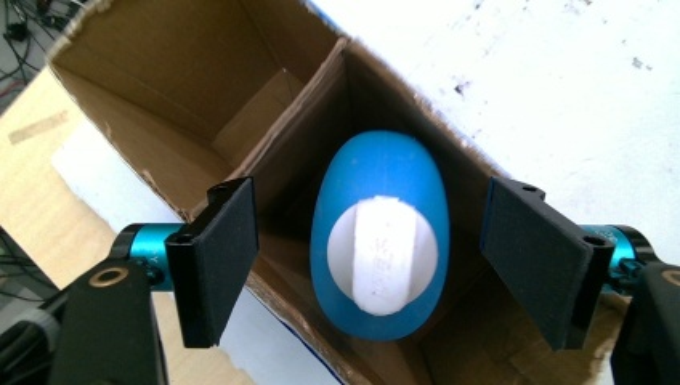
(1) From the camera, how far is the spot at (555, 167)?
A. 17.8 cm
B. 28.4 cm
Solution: B. 28.4 cm
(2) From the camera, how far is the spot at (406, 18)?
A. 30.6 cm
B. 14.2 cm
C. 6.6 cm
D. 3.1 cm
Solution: A. 30.6 cm
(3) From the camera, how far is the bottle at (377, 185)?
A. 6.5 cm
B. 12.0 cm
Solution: B. 12.0 cm
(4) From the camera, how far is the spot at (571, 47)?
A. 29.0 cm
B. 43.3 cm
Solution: A. 29.0 cm
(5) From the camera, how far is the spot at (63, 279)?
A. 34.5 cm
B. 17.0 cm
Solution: A. 34.5 cm
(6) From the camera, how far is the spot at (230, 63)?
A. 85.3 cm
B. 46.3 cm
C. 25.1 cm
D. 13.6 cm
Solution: C. 25.1 cm
